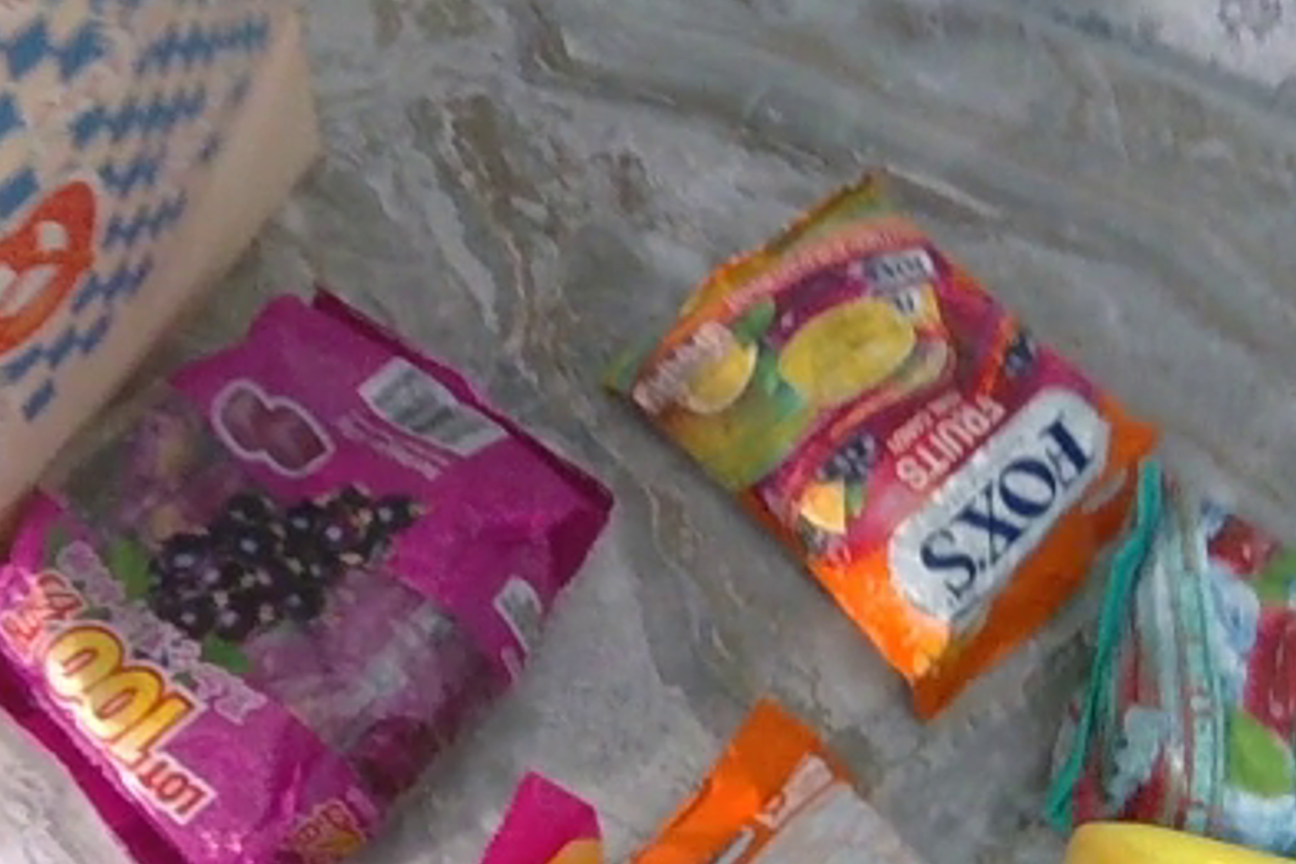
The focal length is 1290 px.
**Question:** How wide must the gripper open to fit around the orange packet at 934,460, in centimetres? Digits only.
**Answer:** 15.8

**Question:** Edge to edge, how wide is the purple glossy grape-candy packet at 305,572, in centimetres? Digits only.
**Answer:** 16.5

